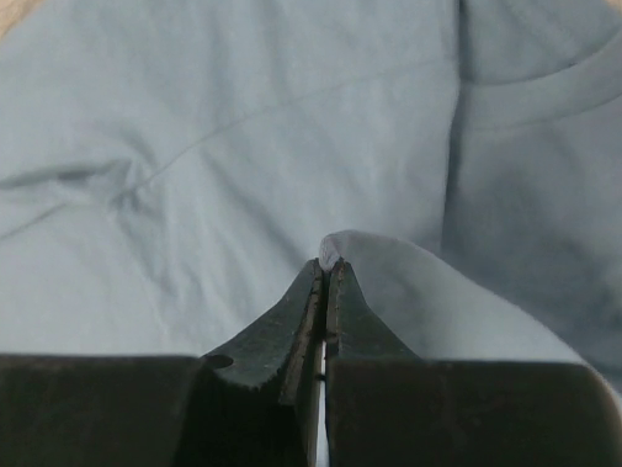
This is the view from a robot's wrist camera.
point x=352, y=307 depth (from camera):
104 mm
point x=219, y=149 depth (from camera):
286 mm
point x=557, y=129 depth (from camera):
222 mm
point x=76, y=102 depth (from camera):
310 mm
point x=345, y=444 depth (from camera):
31 mm
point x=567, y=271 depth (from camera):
240 mm
